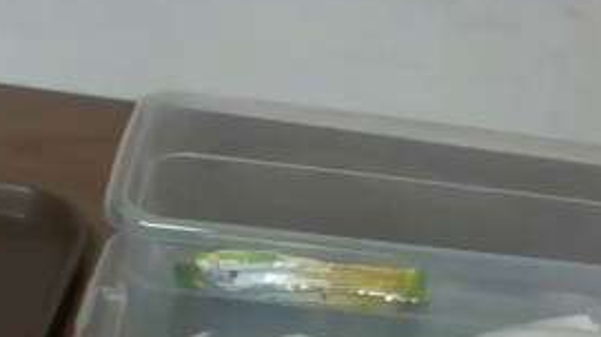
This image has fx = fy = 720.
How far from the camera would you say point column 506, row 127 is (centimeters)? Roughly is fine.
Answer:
The range from the camera to point column 506, row 127 is 63 centimeters.
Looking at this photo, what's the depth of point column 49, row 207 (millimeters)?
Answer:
The camera is separated from point column 49, row 207 by 419 millimeters.
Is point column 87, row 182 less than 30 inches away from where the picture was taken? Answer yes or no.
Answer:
yes
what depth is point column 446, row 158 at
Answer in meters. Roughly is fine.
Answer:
Measured from the camera, point column 446, row 158 is 0.38 meters away.
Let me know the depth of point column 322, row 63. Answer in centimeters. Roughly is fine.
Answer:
From the lens, point column 322, row 63 is about 60 centimeters away.
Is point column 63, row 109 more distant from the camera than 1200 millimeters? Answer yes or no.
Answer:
no
